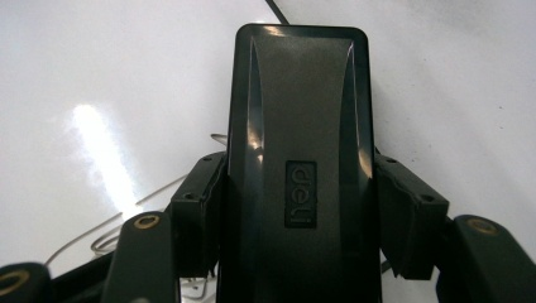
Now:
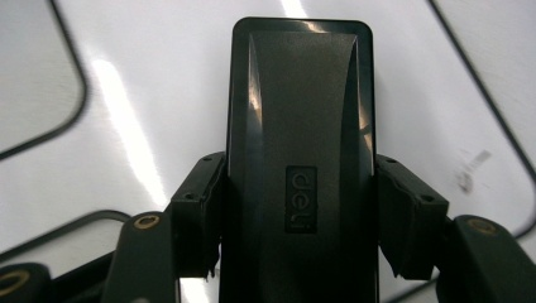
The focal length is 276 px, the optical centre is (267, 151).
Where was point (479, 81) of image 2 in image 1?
hidden
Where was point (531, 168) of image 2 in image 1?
hidden
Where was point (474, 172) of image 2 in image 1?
hidden
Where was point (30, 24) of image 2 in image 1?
out of view
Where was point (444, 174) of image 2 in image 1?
hidden
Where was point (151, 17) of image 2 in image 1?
[19, 72]
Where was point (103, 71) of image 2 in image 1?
out of view
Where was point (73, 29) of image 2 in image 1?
out of view
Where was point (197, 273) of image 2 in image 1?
on the gripper
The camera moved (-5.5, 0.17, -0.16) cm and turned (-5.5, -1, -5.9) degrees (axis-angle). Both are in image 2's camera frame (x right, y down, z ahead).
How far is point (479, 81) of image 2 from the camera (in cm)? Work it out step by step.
In image 1: hidden, so can't triangulate
Depth by eye ≈ 12.6 cm
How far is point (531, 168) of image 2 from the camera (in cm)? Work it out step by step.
In image 1: hidden, so can't triangulate
Depth by eye ≈ 12.1 cm
